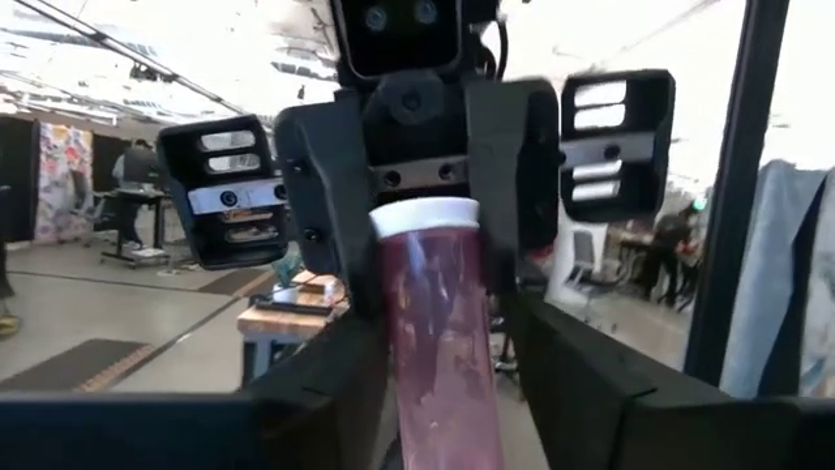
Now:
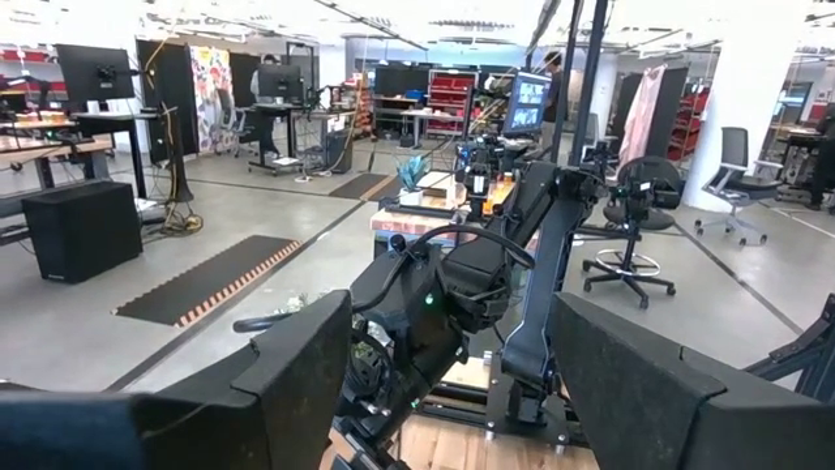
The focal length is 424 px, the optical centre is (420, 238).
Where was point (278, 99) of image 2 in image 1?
[146, 186]
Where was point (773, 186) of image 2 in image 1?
[614, 281]
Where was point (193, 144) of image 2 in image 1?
[28, 230]
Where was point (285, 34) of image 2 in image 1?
[163, 122]
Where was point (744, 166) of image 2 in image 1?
[592, 264]
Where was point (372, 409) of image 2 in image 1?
moved
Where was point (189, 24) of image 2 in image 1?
[47, 100]
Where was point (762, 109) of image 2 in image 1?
hidden
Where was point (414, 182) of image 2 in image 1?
[289, 277]
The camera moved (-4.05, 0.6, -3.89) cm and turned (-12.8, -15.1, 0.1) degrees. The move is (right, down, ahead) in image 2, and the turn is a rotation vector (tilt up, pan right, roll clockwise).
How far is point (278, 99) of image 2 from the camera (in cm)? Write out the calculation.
In image 1: (146, 186)
Lens distortion: small
Without the rotation = (146, 186) rotated by (12.8, 15.1, -0.1) degrees = (275, 98)
Parallax in x = 275 - 278 = -3 px, too small to triangulate
Estimated depth: about 541.2 cm
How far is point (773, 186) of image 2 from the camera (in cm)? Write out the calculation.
In image 1: (614, 281)
Lens distortion: small
Without the rotation = (614, 281) rotated by (12.8, 15.1, -0.1) degrees = (773, 184)
Parallax in y = 184 - 186 = -2 px, too small to triangulate
Estimated depth: about 442.4 cm
